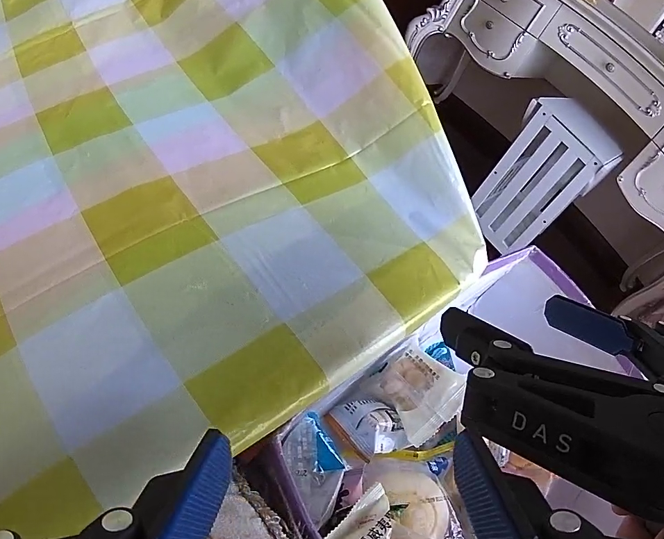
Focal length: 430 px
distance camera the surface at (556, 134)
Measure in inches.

Its depth is about 38.2 in.

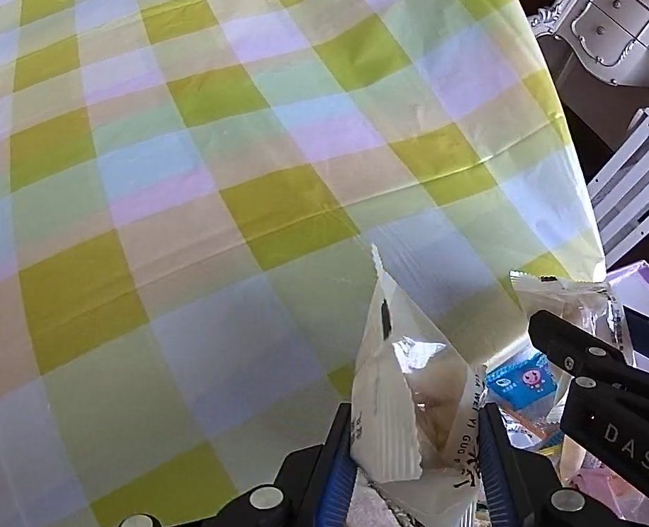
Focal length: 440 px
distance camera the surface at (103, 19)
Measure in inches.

Its depth is about 11.7 in.

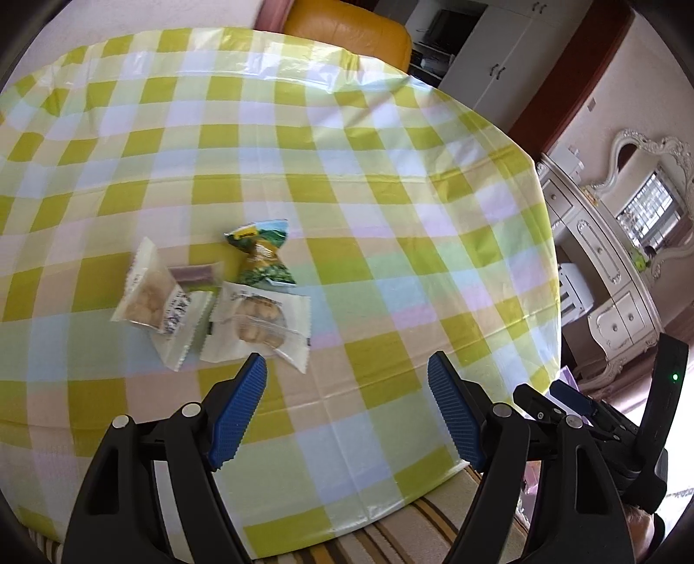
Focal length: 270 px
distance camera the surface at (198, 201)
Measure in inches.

Its depth is about 9.3 in.

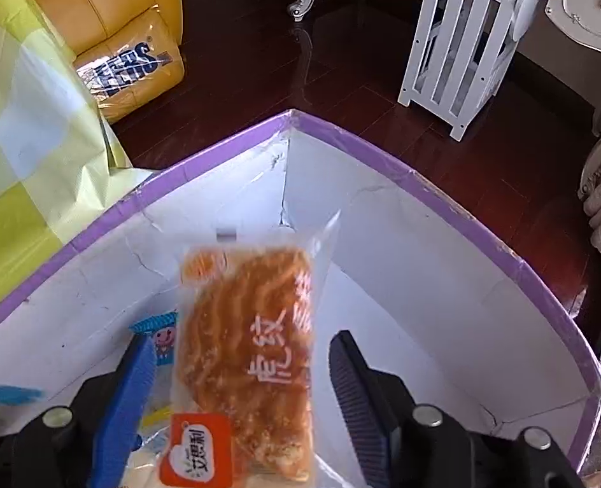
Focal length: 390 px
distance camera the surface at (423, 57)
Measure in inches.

Its depth is about 36.7 in.

